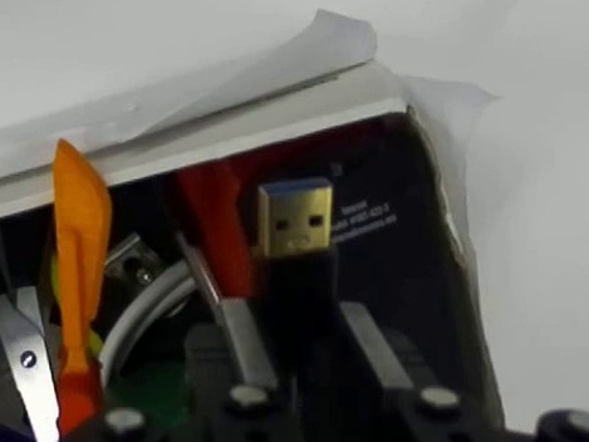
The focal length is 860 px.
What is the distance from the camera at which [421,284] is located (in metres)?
0.229

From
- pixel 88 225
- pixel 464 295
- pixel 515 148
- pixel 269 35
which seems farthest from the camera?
pixel 515 148

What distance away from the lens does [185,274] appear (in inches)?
11.27

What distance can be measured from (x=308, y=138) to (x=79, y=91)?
117mm

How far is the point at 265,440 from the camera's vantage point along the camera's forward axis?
0.114m

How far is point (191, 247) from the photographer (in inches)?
10.86

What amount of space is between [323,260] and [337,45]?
87mm

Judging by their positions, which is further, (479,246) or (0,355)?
(479,246)

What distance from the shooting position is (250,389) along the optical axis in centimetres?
12.5

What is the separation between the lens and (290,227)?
0.529 ft

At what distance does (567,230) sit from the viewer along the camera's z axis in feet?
1.162

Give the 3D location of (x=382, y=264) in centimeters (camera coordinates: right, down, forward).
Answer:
(2.1, 1.1, 22.3)

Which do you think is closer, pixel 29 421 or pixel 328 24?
pixel 328 24

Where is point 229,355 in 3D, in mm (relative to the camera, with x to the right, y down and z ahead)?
(-11, 22, 141)

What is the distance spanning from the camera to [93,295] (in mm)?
219

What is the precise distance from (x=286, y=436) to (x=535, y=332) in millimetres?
272

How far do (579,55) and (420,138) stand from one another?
5.09 inches

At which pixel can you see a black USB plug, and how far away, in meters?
(294, 226), 0.161 meters
